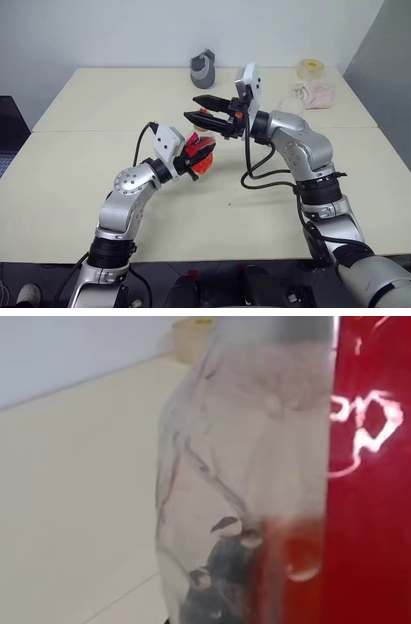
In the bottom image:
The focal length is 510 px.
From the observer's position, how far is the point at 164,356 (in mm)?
805

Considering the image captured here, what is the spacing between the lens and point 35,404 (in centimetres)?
67.5

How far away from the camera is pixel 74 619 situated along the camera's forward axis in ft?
0.96

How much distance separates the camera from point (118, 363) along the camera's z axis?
0.77 m
